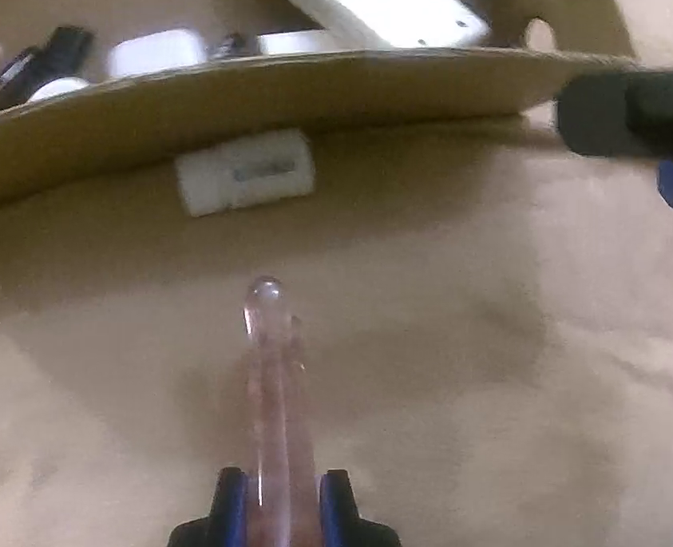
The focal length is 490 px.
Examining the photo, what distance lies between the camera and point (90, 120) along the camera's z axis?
0.137 metres

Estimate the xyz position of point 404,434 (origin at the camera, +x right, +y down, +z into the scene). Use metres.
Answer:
(0.026, 0.058, 0.172)

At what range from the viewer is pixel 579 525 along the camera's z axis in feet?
0.557

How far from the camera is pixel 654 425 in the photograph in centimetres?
19.1

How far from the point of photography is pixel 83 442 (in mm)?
151

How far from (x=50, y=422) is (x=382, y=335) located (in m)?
0.129

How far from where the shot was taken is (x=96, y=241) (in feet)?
0.584

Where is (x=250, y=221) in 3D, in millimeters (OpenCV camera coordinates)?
(-33, -21, 191)

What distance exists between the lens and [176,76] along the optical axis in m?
0.127

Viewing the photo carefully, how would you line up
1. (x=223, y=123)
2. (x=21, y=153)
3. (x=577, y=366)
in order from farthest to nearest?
(x=577, y=366) > (x=223, y=123) > (x=21, y=153)

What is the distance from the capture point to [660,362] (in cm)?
20.2

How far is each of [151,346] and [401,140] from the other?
5.44 inches

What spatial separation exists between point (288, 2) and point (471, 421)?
212 millimetres

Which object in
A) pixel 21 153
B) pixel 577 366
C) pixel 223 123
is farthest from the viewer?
pixel 577 366

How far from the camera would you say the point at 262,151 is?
0.624 ft

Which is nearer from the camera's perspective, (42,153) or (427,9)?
(42,153)

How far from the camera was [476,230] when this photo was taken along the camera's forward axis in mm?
207

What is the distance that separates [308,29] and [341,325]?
148 mm

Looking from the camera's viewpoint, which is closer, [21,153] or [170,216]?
[21,153]

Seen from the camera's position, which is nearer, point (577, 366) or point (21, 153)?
point (21, 153)

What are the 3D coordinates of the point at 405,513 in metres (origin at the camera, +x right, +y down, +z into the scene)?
(0.027, 0.085, 0.161)

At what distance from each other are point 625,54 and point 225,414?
202 millimetres

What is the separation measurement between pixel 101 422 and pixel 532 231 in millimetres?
196
